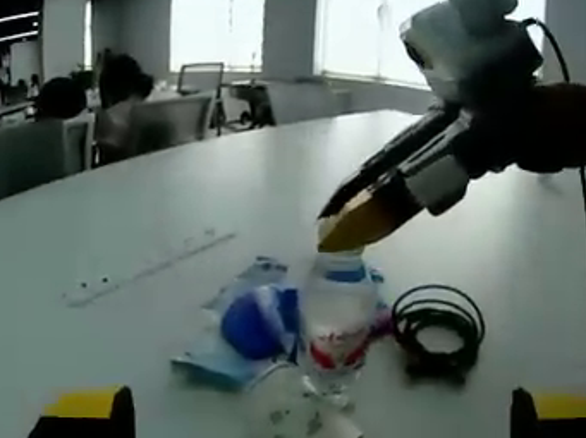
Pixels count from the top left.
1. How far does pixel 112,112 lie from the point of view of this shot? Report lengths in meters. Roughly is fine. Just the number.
1.27
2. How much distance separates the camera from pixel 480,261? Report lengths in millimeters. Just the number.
475
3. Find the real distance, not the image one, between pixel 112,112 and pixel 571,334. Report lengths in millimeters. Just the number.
1514
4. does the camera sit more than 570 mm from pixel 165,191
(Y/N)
Y.
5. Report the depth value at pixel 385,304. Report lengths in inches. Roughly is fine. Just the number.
16
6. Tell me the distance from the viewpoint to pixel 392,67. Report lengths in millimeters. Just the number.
2395
